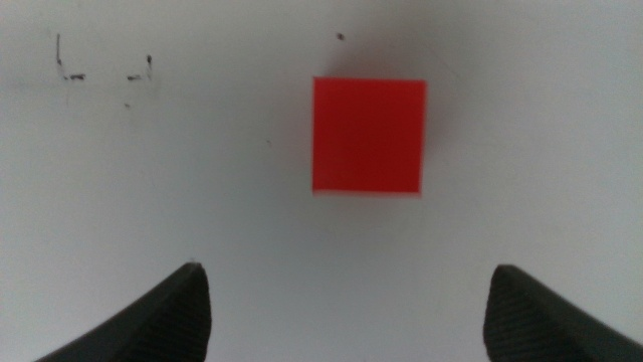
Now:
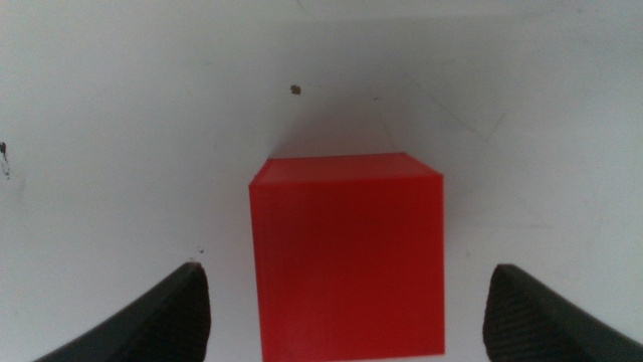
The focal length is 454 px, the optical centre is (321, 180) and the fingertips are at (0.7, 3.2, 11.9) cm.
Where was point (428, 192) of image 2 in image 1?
[418, 96]
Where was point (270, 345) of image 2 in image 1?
[319, 176]
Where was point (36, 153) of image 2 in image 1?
[170, 64]
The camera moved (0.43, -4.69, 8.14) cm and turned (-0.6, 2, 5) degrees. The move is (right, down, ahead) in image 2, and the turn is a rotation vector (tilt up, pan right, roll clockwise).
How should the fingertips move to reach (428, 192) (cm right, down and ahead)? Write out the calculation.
Match in image 1: (418, 96)
Lens distortion: small
With the camera's turn undone = (418, 96) rotated by (0.6, -2, -5) degrees = (394, 84)
Parallax in y = 84 - 192 = -108 px
Pixels from centre = 84 - 180 = -96 px
Depth = (focal length × move down - pixels from centre × move ahead) / parallax = (454 × (-4.69) - (-96) × 8.14) / (-108) = (-2129.26 - (-781.44)) / (-108) = -1347.82 / (-108) = 12.5 cm
Right of the camera = (x - centre x) × depth / focal length = (428 - 321) × 12.5 / 454 = 2.9 cm
Down from the camera = (y - centre y) × depth / focal length = (192 - 180) × 12.5 / 454 = 0.3 cm
Offset = (right, down, depth) - fingertips = (2.9, 0.3, 12.5) - (0.7, 3.2, 11.9) = (2.2, -2.9, 0.6) cm
Is that point where the fingertips would close? no
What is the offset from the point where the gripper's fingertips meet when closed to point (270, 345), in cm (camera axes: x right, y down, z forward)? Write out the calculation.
Match in image 1: (319, 176)
Lens distortion: small
With the camera's turn undone = (319, 176) rotated by (0.6, -2, -5) degrees = (303, 172)
Parallax in y = 172 - 345 = -173 px
Pixels from centre = 172 - 180 = -8 px
Depth = (focal length × move down - pixels from centre × move ahead) / parallax = (454 × (-4.69) - (-8) × 8.14) / (-173) = (-2129.26 - (-65.12)) / (-173) = -2064.14 / (-173) = 11.9 cm
Right of the camera = (x - centre x) × depth / focal length = (270 - 321) × 11.9 / 454 = -1.3 cm
Down from the camera = (y - centre y) × depth / focal length = (345 - 180) × 11.9 / 454 = 4.3 cm
Offset = (right, down, depth) - fingertips = (-1.3, 4.3, 11.9) - (0.7, 3.2, 11.9) = (-2.0, 1.1, 0.0) cm
Is that point where the fingertips would close? maybe
